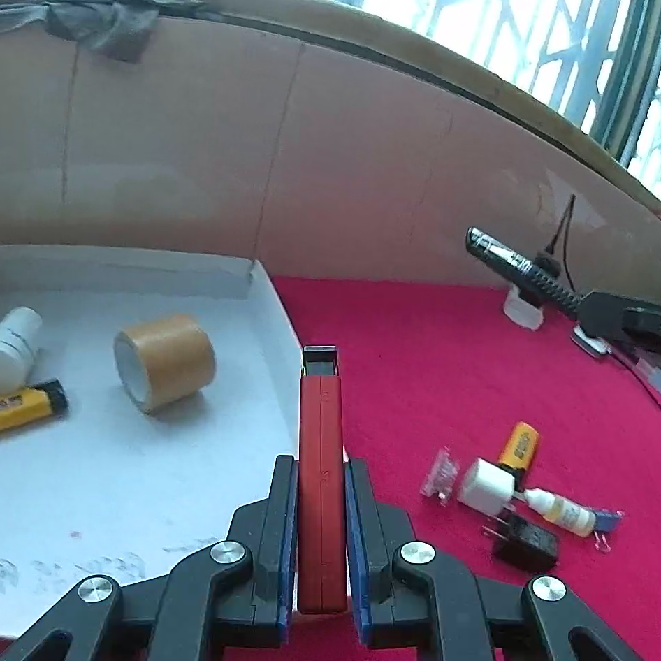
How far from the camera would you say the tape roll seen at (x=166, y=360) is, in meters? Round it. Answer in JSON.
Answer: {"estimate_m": 0.24}
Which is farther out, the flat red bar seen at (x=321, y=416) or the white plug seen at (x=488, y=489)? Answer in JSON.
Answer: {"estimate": "white plug"}
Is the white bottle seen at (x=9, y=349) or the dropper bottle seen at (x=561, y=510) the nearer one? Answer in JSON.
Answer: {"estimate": "white bottle"}
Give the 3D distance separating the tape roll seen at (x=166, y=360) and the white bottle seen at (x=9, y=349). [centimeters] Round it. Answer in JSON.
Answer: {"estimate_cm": 10}
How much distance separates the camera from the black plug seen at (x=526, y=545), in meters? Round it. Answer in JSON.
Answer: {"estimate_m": 0.23}
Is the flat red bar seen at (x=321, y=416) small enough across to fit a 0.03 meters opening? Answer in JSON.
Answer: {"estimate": true}
